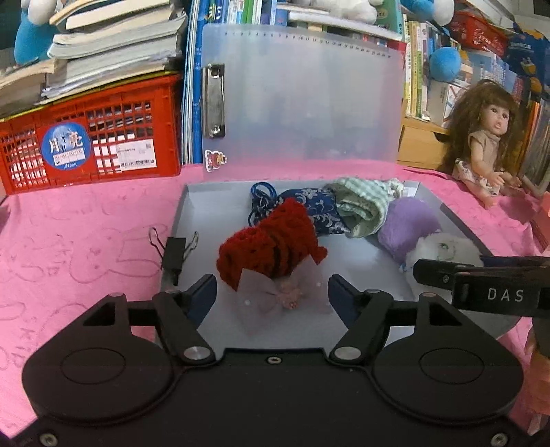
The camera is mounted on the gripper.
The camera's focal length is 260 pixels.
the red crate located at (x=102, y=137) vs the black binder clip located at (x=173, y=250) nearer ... black binder clip
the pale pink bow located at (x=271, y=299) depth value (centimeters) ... 17.6
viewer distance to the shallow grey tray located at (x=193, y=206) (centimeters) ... 26.6
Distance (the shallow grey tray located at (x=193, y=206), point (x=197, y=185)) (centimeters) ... 2.2
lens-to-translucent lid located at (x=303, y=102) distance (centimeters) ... 34.7
